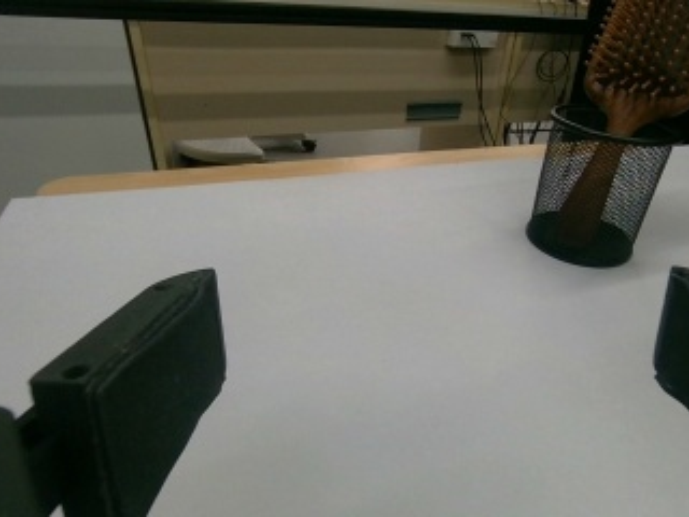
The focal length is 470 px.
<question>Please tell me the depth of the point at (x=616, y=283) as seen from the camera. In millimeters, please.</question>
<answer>312 mm.</answer>
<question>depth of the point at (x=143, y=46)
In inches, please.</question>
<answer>49.3 in.</answer>
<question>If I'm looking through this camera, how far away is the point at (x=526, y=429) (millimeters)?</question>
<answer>208 mm.</answer>
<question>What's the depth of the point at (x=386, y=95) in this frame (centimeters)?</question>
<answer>152.3 cm.</answer>
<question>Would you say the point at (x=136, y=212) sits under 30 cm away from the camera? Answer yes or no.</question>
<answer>No.</answer>
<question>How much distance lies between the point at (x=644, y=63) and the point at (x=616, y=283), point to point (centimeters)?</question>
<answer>15.5 cm.</answer>
